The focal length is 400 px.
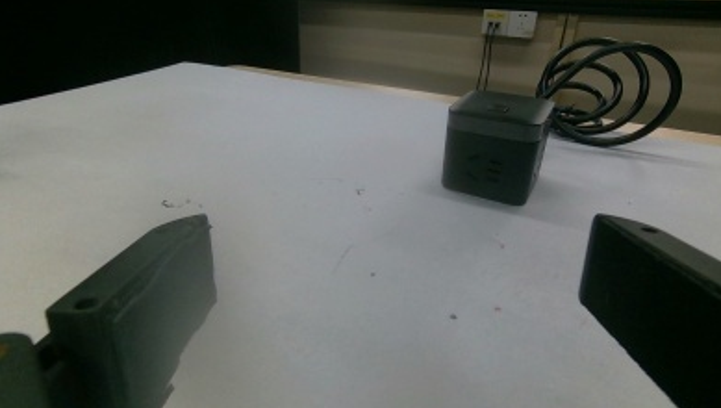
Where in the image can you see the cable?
(614,91)

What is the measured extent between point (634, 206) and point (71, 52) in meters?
0.999

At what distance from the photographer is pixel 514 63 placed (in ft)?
4.663

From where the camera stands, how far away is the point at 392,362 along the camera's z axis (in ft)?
0.528

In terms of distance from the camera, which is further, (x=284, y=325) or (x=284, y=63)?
(x=284, y=63)

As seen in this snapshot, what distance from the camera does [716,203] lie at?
0.890ft

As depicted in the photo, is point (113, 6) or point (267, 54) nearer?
point (113, 6)

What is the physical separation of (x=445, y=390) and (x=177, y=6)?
110.8 centimetres

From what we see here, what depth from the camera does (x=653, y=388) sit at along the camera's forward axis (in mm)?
148

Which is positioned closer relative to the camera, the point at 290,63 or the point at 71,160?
the point at 71,160

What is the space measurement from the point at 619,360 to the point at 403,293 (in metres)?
0.092

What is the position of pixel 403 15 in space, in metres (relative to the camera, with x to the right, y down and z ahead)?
(0.162, -0.712, 1.519)

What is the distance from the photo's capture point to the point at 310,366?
0.525ft

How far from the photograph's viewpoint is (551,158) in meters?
0.330

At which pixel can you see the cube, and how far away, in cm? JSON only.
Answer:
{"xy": [495, 147], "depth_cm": 25.2}

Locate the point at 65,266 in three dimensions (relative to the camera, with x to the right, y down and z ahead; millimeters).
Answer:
(-158, 33, 215)

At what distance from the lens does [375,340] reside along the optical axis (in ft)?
0.559

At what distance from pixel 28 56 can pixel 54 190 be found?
0.678 metres

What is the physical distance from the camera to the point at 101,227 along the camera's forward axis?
24.8 centimetres
